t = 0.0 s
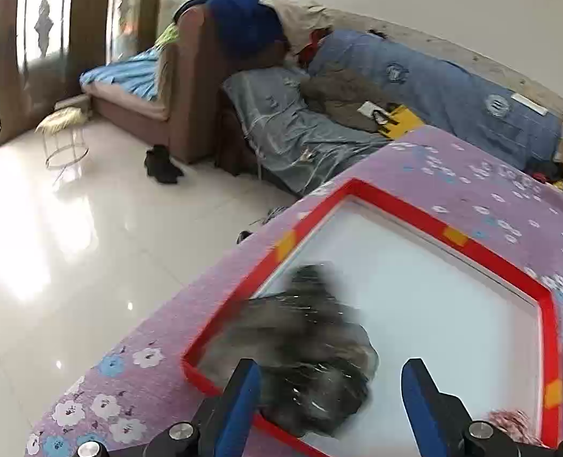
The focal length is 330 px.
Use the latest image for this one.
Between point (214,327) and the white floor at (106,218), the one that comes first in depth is point (214,327).
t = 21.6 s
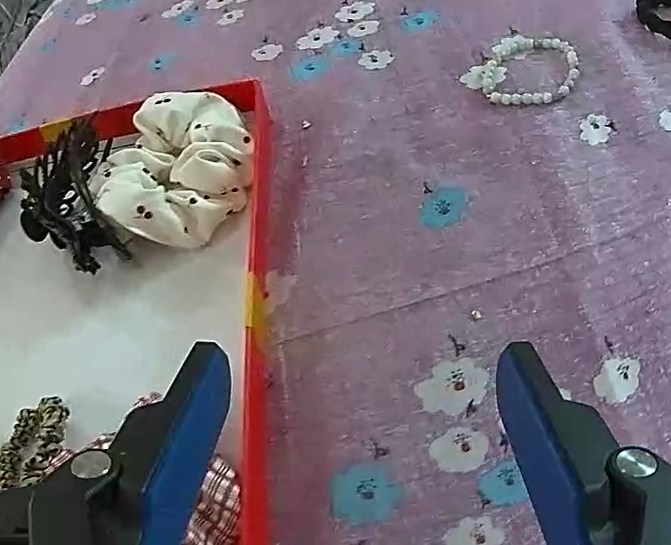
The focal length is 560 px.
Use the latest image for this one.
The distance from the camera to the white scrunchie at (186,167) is 25.7 cm.
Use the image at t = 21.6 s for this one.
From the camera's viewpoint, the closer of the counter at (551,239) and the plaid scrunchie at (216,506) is the plaid scrunchie.
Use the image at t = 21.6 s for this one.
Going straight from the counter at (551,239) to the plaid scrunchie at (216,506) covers 17.2 cm.
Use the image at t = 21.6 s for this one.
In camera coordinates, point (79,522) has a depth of 6.8 cm.
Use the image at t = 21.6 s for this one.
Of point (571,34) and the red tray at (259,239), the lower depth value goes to the red tray at (259,239).
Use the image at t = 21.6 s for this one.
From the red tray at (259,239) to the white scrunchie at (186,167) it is 5.4 cm.
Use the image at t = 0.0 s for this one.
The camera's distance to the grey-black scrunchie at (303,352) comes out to 15.5 cm.
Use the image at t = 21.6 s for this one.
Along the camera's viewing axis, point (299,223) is 26.5 cm out.
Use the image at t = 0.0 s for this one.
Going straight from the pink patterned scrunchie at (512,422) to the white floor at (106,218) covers 173.1 cm.
